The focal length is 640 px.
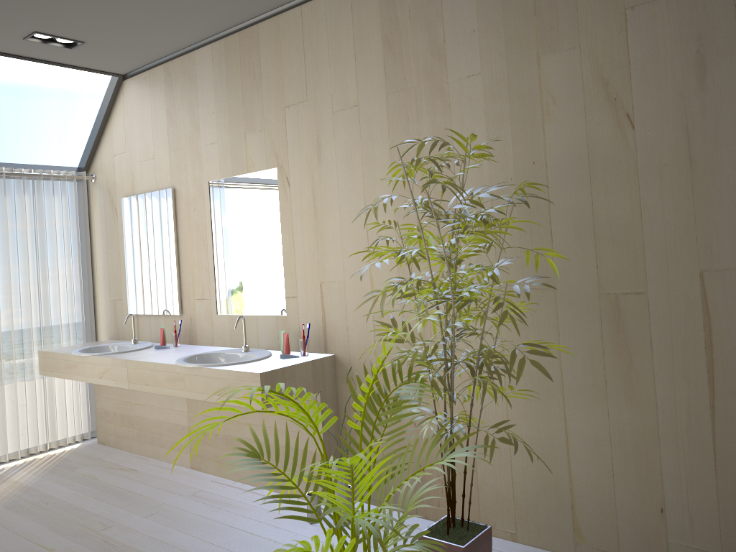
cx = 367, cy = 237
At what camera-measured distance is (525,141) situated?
8.94ft

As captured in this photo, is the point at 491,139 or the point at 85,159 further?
the point at 85,159

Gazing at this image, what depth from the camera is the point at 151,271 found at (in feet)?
14.9

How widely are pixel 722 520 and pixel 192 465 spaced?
3.03 meters

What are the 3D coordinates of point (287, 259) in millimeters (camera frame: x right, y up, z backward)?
(-463, -123, -3674)

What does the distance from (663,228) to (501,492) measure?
1356 millimetres

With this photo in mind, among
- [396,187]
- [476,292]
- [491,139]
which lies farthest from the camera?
[396,187]

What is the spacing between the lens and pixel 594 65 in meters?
2.53

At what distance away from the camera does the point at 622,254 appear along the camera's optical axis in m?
2.48

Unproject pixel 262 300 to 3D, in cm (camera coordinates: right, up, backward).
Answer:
(-63, -37, -383)

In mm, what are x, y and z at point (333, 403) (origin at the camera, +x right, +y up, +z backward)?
(-184, -893, -3428)

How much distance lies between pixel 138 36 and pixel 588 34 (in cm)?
274

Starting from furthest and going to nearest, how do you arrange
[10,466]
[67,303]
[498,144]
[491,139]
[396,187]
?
1. [67,303]
2. [10,466]
3. [396,187]
4. [498,144]
5. [491,139]

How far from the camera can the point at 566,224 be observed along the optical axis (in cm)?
262

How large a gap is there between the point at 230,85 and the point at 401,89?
1336 mm

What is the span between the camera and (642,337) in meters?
2.44

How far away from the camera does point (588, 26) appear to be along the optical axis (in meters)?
2.54

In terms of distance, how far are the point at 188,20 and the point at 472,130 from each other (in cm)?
194

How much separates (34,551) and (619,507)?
2.67 meters

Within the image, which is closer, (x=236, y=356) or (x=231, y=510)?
(x=231, y=510)

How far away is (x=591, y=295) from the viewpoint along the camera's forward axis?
2558 millimetres

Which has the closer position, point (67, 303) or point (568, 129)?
point (568, 129)

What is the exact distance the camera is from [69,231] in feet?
16.0
